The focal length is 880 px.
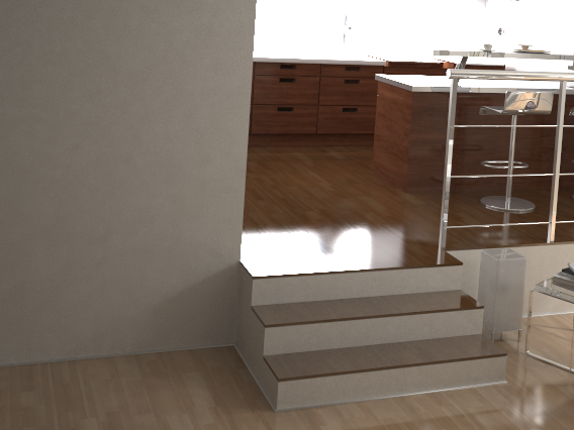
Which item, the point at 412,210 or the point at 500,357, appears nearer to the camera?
the point at 500,357

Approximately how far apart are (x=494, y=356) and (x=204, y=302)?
1.51 meters

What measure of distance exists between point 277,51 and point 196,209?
3.85 metres

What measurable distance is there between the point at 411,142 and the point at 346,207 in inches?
31.2

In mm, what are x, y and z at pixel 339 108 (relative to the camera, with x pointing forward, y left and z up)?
(8016, -467, 951)

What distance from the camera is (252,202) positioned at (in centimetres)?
605

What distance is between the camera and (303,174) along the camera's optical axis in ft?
22.8

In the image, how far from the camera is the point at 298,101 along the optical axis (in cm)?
787

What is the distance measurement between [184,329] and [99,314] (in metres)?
0.45

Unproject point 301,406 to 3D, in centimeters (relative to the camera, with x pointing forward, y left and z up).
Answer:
(434, -8, -85)

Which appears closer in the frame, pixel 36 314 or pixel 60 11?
pixel 60 11

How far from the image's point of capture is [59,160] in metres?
4.44

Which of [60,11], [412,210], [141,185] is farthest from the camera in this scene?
[412,210]

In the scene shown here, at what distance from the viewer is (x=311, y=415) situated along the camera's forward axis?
4.28m

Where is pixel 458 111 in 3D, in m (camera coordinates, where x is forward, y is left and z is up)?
(6.49, -1.27, 0.75)

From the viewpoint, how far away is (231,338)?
4979mm

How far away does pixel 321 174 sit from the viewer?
6988mm

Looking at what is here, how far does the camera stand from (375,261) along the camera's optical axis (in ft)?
16.3

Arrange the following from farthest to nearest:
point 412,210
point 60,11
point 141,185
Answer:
1. point 412,210
2. point 141,185
3. point 60,11

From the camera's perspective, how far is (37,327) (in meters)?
4.64

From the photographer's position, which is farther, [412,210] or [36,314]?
[412,210]

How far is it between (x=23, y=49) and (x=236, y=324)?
1.82m

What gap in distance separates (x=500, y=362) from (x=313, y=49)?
14.8ft
